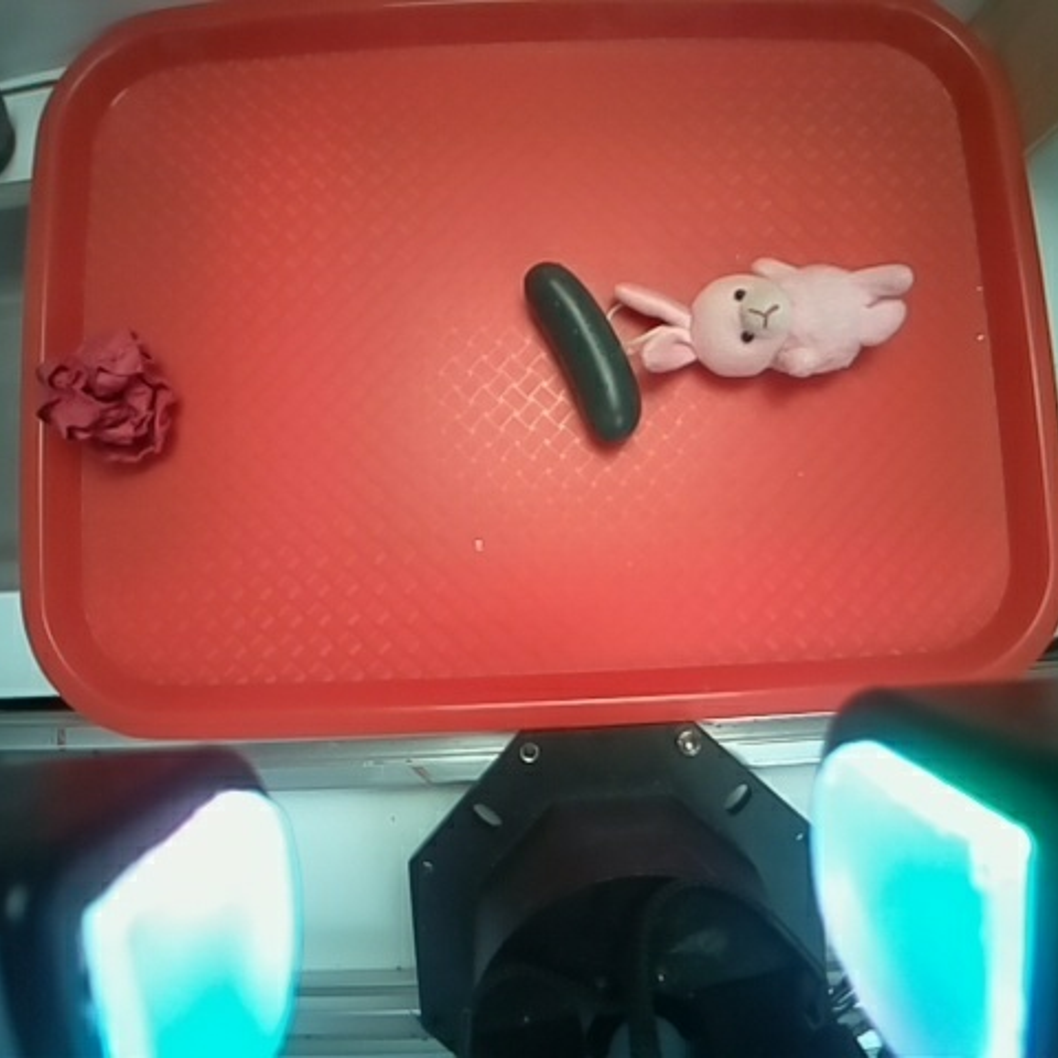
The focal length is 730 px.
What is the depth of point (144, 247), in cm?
29.4
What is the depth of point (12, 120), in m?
0.301
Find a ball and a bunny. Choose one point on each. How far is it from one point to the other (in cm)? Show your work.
Ball: at (106, 397), depth ≈ 27.5 cm
Bunny: at (774, 320), depth ≈ 26.2 cm
Gap across the image ≈ 25.6 cm
Depth gap = 27.5 − 26.2 = 1.3 cm
Total distance = √(gap across the image² + depth gap²) = √(25.6² + 1.3²) = 25.6 cm
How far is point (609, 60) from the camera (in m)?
0.304
